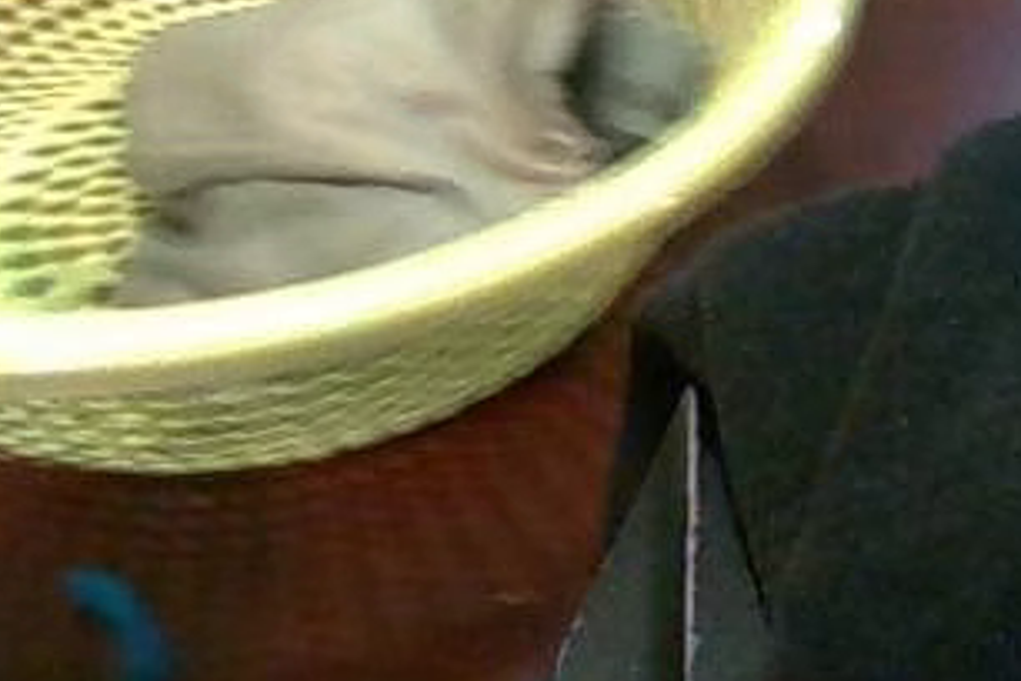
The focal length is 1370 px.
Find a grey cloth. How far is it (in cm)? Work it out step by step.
Position in the image: (378, 115)
Opposite edges: (137, 184), (679, 30)
Size in pixels = √((679 − 137)² + (184 − 30)²) = 563 px
Actual size ≈ 16.3 cm
Distance = focal length × actual size / size in pixels = 1370 × 16.3 / 563 = 39.7 cm
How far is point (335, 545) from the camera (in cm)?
31.2
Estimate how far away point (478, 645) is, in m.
0.30
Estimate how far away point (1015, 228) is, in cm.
7.8
